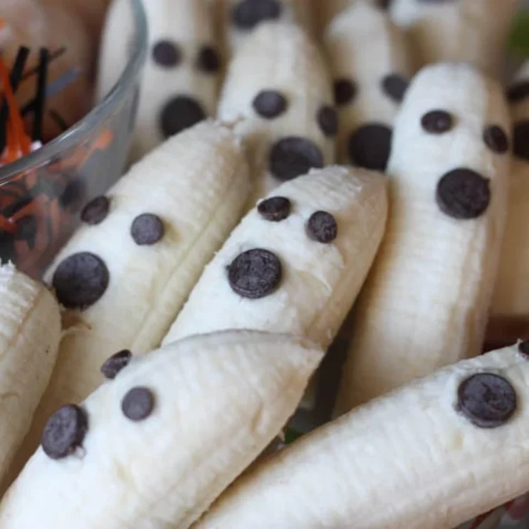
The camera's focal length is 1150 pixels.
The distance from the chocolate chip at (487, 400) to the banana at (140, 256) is 8.2 cm.
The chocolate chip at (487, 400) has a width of 1.1 cm.
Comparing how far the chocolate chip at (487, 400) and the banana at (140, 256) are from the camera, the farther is the banana.
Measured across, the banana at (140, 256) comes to 2.9 cm.
